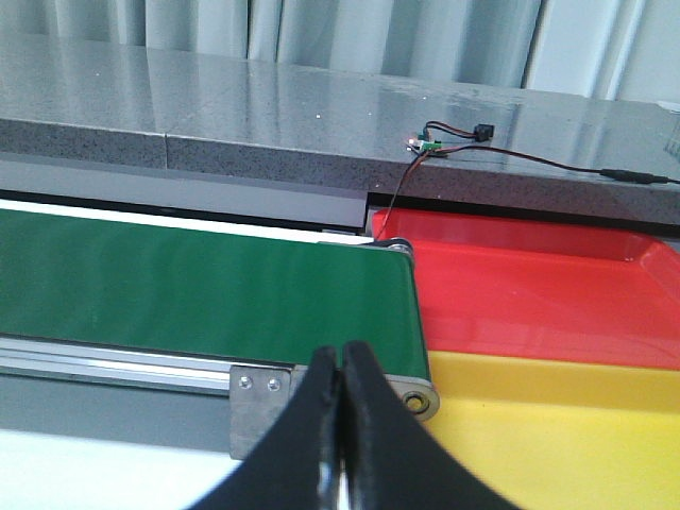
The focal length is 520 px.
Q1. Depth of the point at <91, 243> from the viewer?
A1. 38.5 cm

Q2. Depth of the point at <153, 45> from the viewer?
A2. 109.3 cm

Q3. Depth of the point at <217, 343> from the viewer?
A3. 29.5 cm

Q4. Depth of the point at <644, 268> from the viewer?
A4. 58.4 cm

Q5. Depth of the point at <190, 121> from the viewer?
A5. 61.1 cm

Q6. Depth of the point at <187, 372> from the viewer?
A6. 28.7 cm

